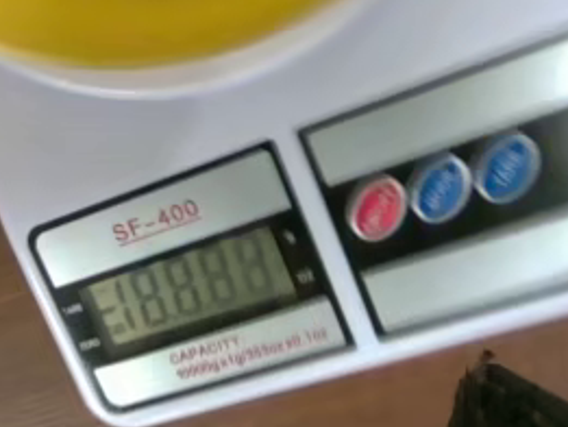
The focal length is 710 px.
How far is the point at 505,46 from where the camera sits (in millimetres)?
159

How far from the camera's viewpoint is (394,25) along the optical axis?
15.8 cm

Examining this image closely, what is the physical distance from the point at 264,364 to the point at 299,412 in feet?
0.086

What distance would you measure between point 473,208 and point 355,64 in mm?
42

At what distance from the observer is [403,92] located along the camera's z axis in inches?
6.37

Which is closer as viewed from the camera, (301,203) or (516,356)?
(301,203)

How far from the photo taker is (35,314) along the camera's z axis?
7.95 inches

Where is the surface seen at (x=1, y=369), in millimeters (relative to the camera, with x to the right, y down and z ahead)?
(-85, 48, 206)

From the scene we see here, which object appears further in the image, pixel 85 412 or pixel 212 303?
pixel 85 412

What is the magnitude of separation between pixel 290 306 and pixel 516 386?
8.6cm

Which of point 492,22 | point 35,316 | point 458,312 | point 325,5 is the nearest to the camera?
point 325,5

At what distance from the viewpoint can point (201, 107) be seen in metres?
0.163

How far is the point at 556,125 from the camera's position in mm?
164

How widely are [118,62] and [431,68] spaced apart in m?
0.082

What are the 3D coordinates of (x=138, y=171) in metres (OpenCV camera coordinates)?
(-0.035, -0.010, 0.168)

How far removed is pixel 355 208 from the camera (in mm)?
170

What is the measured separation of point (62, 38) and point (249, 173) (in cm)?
6.7

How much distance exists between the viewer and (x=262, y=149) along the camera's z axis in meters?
0.167

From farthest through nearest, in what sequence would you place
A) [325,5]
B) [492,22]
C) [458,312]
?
[458,312]
[492,22]
[325,5]

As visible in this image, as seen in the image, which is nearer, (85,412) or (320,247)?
(320,247)

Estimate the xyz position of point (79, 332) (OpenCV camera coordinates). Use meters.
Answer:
(-0.053, 0.031, 0.182)

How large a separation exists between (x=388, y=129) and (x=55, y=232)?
0.084 metres

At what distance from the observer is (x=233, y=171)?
0.168m
